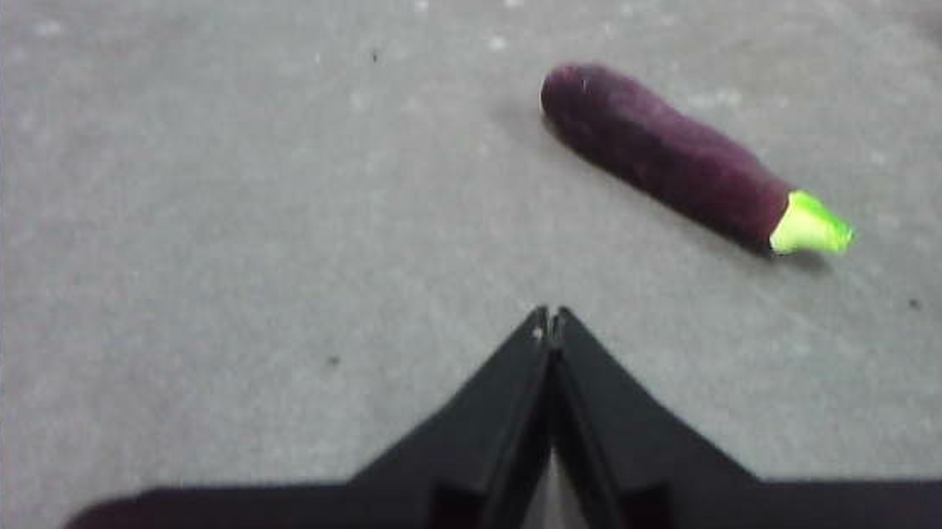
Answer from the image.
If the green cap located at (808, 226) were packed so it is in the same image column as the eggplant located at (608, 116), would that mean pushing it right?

no

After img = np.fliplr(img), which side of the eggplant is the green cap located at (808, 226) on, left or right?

left

